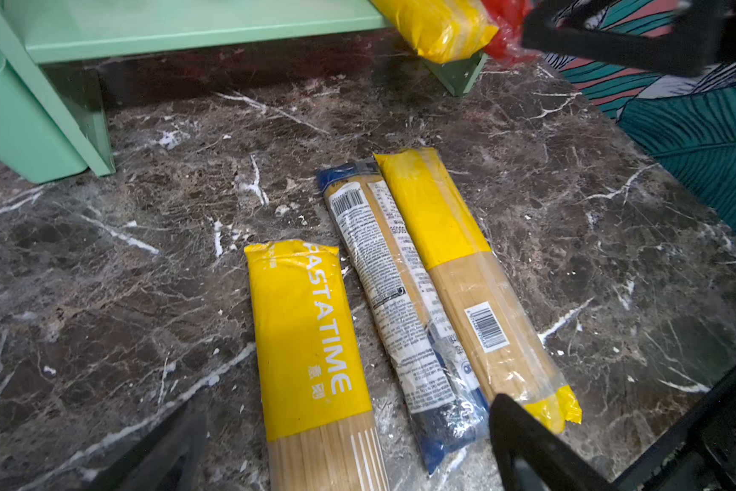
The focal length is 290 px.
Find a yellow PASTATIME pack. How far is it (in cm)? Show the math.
Location: (310, 365)
Edge pixels: (256, 343), (353, 329)
Size in the image = √((353 − 256)² + (343 − 329)²) = 98 px
Real size ≈ 7.9 cm
Depth = focal length × real size ÷ size in the image = 290 × 7.9 ÷ 98 = 23.4 cm
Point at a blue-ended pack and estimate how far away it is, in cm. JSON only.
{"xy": [445, 402], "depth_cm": 21.7}
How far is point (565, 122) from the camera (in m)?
0.49
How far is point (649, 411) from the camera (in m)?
0.27
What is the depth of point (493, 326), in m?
0.26
